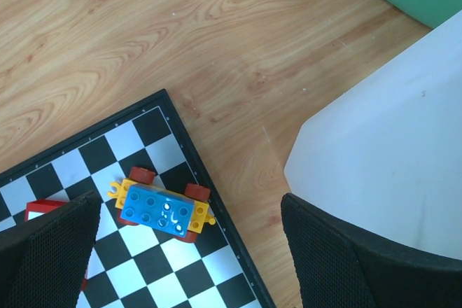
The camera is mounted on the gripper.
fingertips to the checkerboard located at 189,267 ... 22.5 cm.
